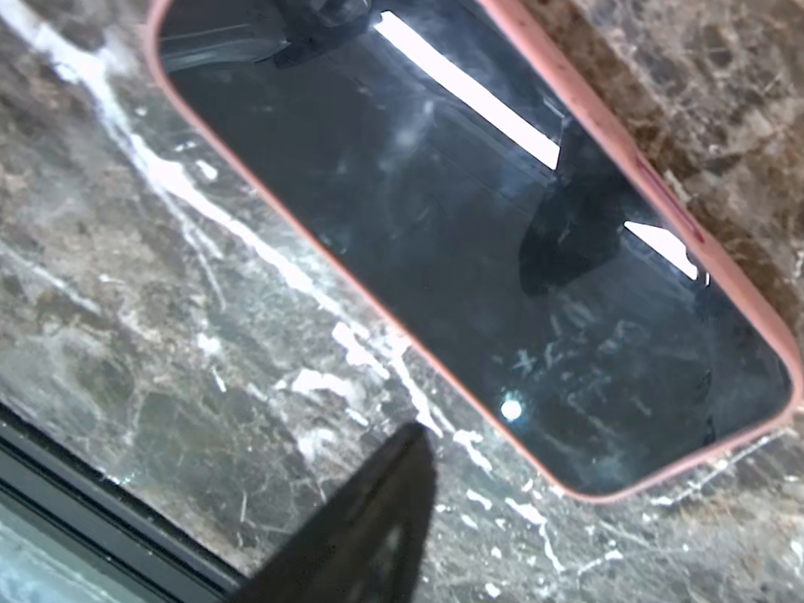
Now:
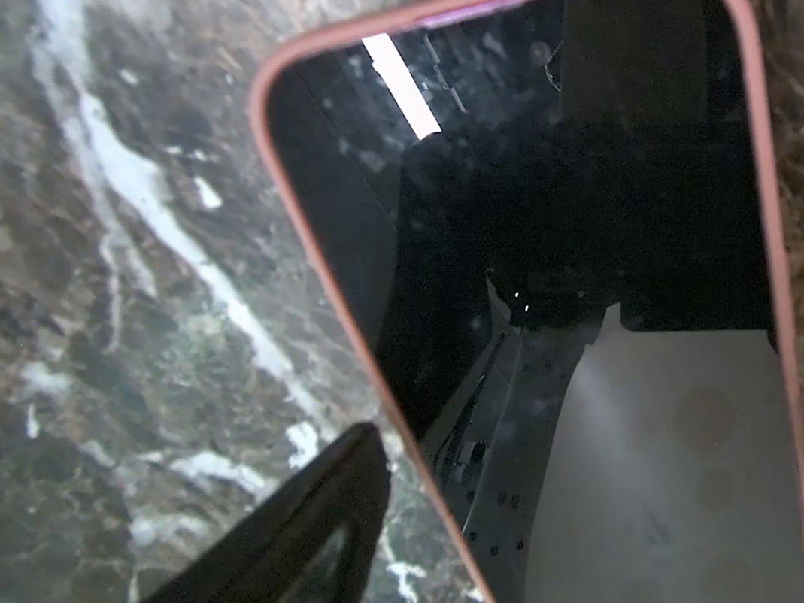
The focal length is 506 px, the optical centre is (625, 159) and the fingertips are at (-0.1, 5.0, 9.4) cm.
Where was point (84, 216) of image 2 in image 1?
[169, 217]
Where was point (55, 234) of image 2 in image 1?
[165, 237]
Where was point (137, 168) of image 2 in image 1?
[172, 171]
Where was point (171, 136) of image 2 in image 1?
[174, 139]
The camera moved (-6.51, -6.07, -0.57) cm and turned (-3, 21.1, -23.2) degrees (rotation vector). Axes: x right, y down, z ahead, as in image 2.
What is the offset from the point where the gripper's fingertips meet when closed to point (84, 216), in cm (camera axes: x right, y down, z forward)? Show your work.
Same point in image 1: (169, 217)
Lens distortion: small
Without the rotation = (169, 217) rotated by (3, -21.1, 23.2) degrees = (-340, -138)
Parallax in x = -340 - 84 = -424 px
Pixels from centre = -340 - 625 = -965 px
Depth = (focal length × move right - pixels from centre × move ahead) / parallax = (506 × (-6.51) - (-965) × (-0.57)) / (-424) = (-3294.06 - 550.05) / (-424) = -3844.11 / (-424) = 9.1 cm
Right of the camera = (x - centre x) × depth / focal length = (84 - 625) × 9.1 / 506 = -9.7 cm
Down from the camera = (y - centre y) × depth / focal length = (216 - 159) × 9.1 / 506 = 1.0 cm
Offset = (right, down, depth) - fingertips = (-9.7, 1.0, 9.1) - (-0.1, 5.0, 9.4) = (-9.6, -4.0, -0.3) cm
Is that point where the fingertips would close? no
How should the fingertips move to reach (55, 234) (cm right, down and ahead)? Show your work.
Same point in image 1: (165, 237)
Lens distortion: small
Without the rotation = (165, 237) rotated by (3, -21.1, 23.2) degrees = (-365, -112)
Parallax in x = -365 - 55 = -420 px
Pixels from centre = -365 - 625 = -990 px
Depth = (focal length × move right - pixels from centre × move ahead) / parallax = (506 × (-6.51) - (-990) × (-0.57)) / (-420) = (-3294.06 - 564.3) / (-420) = -3858.36 / (-420) = 9.2 cm
Right of the camera = (x - centre x) × depth / focal length = (55 - 625) × 9.2 / 506 = -10.4 cm
Down from the camera = (y - centre y) × depth / focal length = (234 - 159) × 9.2 / 506 = 1.4 cm
Offset = (right, down, depth) - fingertips = (-10.4, 1.4, 9.2) - (-0.1, 5.0, 9.4) = (-10.3, -3.6, -0.2) cm
Is that point where the fingertips would close? no
